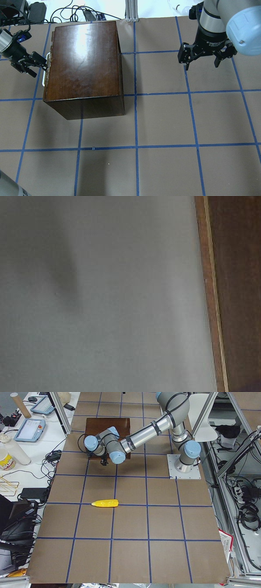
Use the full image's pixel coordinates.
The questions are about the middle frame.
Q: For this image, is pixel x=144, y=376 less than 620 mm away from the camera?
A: Yes.
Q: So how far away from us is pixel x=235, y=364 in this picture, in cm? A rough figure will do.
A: 24
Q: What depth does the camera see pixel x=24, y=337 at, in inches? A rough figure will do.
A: 9
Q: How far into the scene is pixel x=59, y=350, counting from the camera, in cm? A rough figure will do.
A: 23
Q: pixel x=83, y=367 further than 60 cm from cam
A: No.
